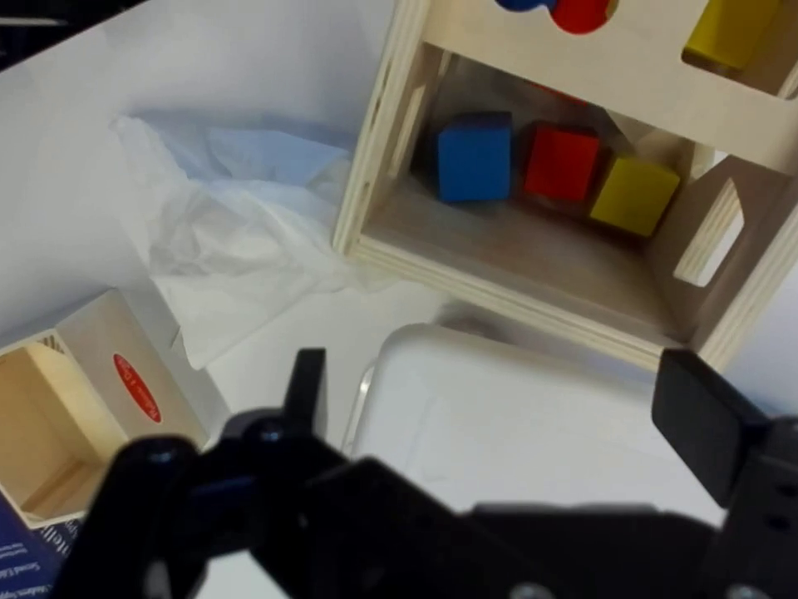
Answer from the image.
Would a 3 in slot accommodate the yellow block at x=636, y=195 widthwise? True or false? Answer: true
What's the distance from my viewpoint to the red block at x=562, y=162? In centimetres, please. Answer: about 28.3 cm
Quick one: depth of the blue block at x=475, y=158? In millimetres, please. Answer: about 261 mm
